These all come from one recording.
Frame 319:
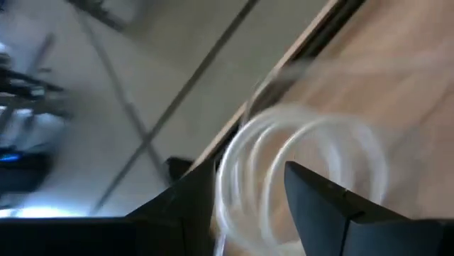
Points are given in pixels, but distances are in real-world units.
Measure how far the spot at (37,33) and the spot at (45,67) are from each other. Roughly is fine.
Approximately 76 centimetres.
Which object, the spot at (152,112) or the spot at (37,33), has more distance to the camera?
The spot at (37,33).
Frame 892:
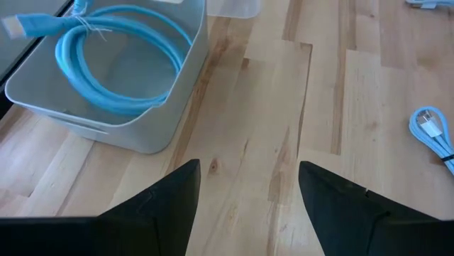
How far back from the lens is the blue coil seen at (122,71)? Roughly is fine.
Approximately 30 centimetres.
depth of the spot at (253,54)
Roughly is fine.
Approximately 31 centimetres.
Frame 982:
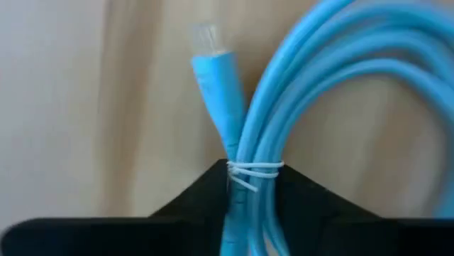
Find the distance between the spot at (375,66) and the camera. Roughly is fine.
Approximately 9 centimetres.
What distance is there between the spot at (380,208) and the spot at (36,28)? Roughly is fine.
Approximately 19 centimetres.
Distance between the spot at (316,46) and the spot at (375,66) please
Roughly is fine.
Approximately 3 centimetres.
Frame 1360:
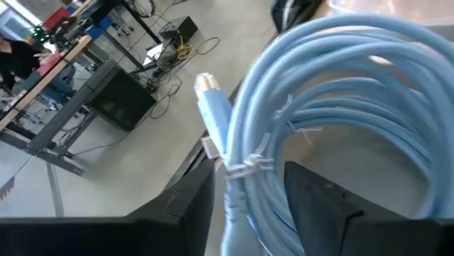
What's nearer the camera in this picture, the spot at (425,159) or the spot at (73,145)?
The spot at (425,159).
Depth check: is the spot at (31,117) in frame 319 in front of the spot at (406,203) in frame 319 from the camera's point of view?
Nope.
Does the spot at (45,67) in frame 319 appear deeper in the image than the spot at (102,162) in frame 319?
Yep.
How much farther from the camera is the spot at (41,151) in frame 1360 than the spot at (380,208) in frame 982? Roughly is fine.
203 centimetres.
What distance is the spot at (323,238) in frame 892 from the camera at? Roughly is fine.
Approximately 8 centimetres.
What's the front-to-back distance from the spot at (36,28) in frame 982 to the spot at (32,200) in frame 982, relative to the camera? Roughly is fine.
Approximately 2 centimetres.
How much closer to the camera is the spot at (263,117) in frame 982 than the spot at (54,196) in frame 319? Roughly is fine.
229 centimetres.
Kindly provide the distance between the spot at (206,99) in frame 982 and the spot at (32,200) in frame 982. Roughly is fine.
Approximately 10 centimetres.
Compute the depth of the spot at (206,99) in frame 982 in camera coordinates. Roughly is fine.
Approximately 9 centimetres.
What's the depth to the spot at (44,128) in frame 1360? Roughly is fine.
Approximately 213 centimetres.
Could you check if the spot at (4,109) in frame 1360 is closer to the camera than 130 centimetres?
Nope.
